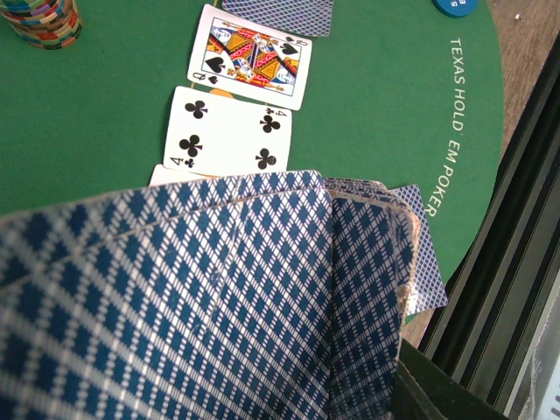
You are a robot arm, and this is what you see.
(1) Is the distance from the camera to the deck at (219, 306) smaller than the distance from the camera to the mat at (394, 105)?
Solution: yes
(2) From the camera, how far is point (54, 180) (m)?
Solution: Around 0.218 m.
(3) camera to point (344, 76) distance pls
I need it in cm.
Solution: Somewhere near 27.4 cm.
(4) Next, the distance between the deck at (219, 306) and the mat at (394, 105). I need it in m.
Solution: Roughly 0.268 m in a straight line.
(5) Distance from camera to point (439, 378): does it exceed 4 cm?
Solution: yes
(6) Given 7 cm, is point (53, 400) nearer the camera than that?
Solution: yes
